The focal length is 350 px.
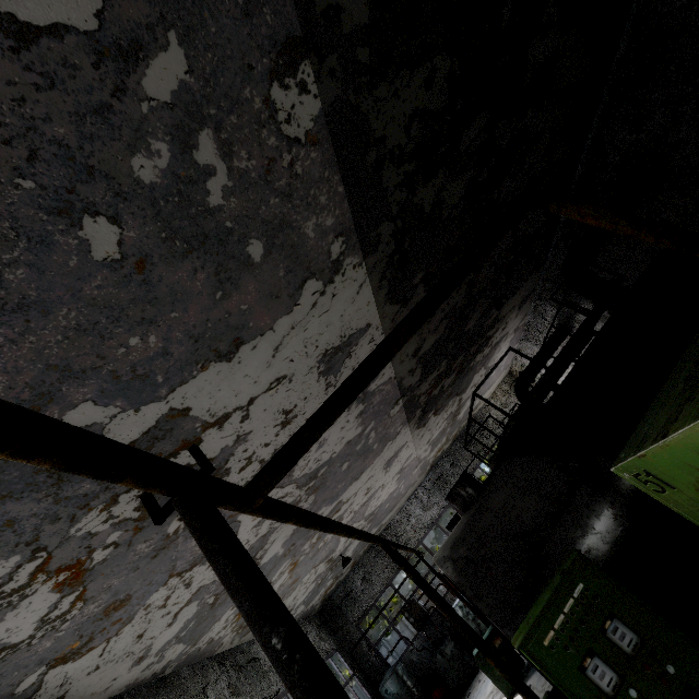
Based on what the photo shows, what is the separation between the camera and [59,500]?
3.90m

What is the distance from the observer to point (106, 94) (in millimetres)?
2475

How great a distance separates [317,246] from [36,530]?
15.2 feet

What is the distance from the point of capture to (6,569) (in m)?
3.87

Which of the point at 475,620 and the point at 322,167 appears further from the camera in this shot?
the point at 475,620

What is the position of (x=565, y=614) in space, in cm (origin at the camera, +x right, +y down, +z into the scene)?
(248, 304, 402)

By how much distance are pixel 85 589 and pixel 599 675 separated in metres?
6.50

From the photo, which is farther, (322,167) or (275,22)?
(322,167)

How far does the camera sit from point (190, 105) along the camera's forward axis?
2.86 meters

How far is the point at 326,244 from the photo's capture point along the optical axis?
4.80m

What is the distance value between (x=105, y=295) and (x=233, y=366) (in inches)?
73.1

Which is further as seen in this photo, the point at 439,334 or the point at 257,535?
the point at 439,334

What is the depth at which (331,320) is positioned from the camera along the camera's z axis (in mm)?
5816

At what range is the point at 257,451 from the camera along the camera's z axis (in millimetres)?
6270

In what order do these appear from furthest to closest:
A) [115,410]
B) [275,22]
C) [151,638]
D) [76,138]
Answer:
[151,638] > [115,410] > [275,22] > [76,138]

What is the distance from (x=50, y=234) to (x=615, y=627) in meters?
6.65

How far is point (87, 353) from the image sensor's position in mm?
3297

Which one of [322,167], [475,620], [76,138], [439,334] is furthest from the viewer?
[475,620]

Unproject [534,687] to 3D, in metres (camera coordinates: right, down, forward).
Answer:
(5.16, 9.42, 9.74)

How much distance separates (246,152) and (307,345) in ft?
9.78

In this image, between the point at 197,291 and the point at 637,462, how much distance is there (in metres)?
4.14

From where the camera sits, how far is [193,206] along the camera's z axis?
3.30 metres

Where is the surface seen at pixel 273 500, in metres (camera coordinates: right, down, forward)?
(-0.47, 0.95, 2.18)
